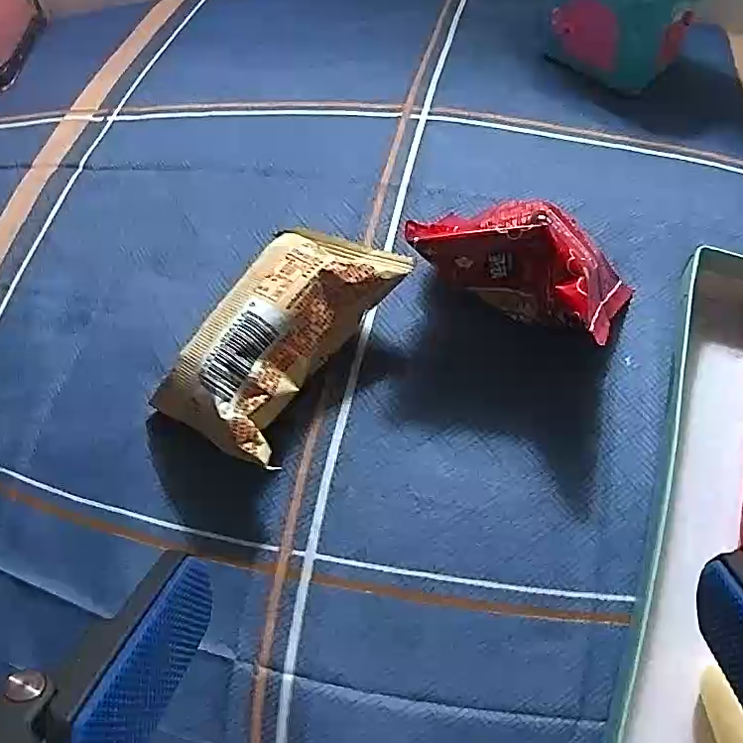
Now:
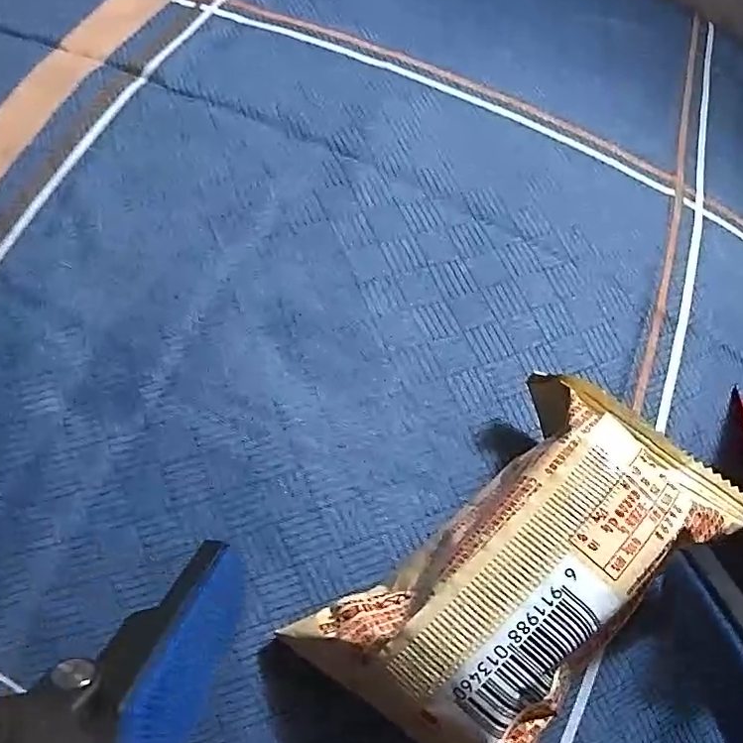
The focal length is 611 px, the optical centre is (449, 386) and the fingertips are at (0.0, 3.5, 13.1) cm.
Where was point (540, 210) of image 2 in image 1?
[302, 157]
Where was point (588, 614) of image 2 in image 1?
[263, 322]
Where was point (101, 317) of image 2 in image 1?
[68, 288]
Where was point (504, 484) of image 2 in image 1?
[237, 282]
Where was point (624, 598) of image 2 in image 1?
[286, 312]
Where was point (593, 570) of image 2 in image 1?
[264, 300]
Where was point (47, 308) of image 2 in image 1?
[41, 293]
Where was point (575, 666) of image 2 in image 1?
[275, 362]
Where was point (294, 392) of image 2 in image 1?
[163, 290]
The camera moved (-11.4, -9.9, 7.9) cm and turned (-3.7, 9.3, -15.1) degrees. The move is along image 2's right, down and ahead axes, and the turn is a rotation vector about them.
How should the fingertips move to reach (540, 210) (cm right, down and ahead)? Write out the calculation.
In image 1: (302, 157)
Lens distortion: large, but it has little effect on this depth
Corrected for the turn = (302, 157) rotated by (3.7, -9.3, 15.1) degrees = (264, 52)
Shift in x = 264 - 540 = -276 px
Pixels from centre = 264 - 449 = -185 px
Depth = (focal length * move right - pixels from centre * move ahead) / shift = (611 * (-11.4) - (-185) * 7.9) / (-276) = (-6965.4 - (-1461.5)) / (-276) = -5503.9 / (-276) = 19.9 cm
Right of the camera ~ 3.1 cm
Down from the camera ~ -6.0 cm
Offset = (right, down, depth) - fingertips = (3.1, -6.0, 19.9) - (0.0, 3.5, 13.1) = (3.1, -9.5, 6.8) cm
Between the fingers? no
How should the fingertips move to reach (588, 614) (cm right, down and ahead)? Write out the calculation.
In image 1: (263, 322)
Lens distortion: large, but it has little effect on this depth
Corrected for the turn = (263, 322) rotated by (3.7, -9.3, 15.1) degrees = (177, 213)
Shift in x = 177 - 588 = -411 px
Pixels from centre = 177 - 449 = -272 px
Depth = (focal length * move right - pixels from centre * move ahead) / shift = (611 * (-11.4) - (-272) * 7.9) / (-411) = (-6965.4 - (-2148.8)) / (-411) = -4816.6 / (-411) = 11.7 cm
Right of the camera ~ 2.9 cm
Down from the camera ~ 4.7 cm
Offset = (right, down, depth) - fingertips = (2.9, 4.7, 11.7) - (0.0, 3.5, 13.1) = (2.9, 1.2, -1.4) cm
Between the fingers? maybe
